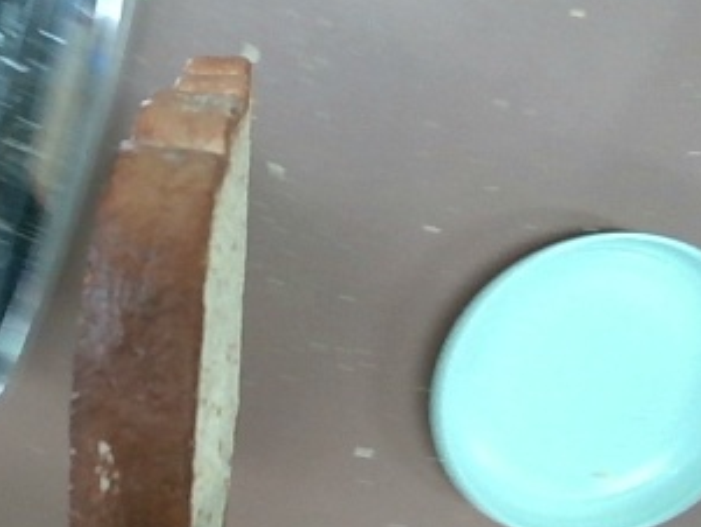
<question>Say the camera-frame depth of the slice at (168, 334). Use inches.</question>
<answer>Approximately 5.0in.</answer>
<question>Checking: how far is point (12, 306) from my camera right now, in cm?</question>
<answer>It's roughly 32.5cm from the lens.</answer>
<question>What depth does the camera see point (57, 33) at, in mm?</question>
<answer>Close to 299mm.</answer>
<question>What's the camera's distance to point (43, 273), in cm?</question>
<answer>32.9cm from the camera.</answer>
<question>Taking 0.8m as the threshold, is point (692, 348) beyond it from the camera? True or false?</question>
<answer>false</answer>
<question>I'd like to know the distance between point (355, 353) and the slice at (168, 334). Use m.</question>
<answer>About 0.432m.</answer>
